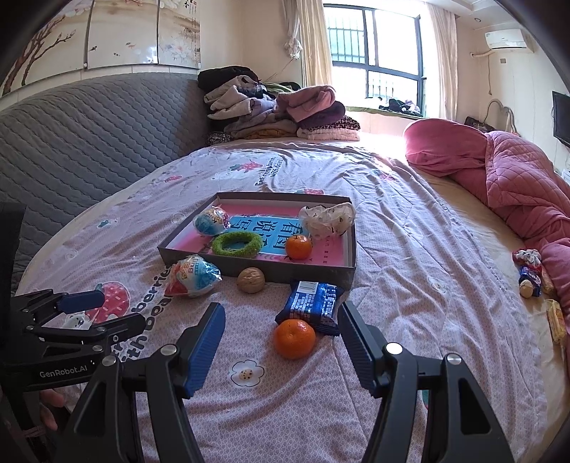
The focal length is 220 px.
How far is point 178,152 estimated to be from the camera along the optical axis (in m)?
1.044

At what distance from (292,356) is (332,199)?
1.091 feet

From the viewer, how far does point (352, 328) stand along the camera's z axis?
93 mm

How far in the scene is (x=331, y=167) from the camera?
657 millimetres

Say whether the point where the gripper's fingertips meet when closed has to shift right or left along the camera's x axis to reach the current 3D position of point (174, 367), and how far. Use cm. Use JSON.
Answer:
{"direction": "left", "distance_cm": 4.3}

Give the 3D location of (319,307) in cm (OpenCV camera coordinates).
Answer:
(3.8, 6.1, 21.8)

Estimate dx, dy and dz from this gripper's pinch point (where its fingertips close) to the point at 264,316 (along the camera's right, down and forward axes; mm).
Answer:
(-22, 39, 109)

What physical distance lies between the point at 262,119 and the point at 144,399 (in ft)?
4.710

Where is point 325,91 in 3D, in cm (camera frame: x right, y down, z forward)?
(24.5, -91.4, 101.2)

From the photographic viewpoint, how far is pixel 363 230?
0.378 m

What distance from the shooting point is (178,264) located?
251 mm

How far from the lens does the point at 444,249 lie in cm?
30.2

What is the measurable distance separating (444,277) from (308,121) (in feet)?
3.788

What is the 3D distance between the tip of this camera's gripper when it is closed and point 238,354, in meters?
0.108

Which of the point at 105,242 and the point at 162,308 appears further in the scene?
the point at 105,242

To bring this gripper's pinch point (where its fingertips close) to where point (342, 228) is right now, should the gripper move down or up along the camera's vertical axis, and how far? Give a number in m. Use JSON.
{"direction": "up", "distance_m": 0.069}

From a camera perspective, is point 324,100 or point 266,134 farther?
point 266,134

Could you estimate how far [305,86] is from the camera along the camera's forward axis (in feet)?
6.939

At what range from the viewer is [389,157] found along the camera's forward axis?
67.9cm

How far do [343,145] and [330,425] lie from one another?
111.9 centimetres

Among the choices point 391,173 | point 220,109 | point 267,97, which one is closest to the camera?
point 391,173

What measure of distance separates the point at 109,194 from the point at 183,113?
71.6cm

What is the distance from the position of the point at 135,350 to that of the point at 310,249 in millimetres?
268

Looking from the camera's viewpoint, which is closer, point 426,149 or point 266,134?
point 426,149

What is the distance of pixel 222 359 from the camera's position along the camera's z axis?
19.4 cm

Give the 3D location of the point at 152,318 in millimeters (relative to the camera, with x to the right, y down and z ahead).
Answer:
(-164, 87, 230)

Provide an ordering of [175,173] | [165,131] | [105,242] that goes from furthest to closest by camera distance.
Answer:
[165,131], [175,173], [105,242]
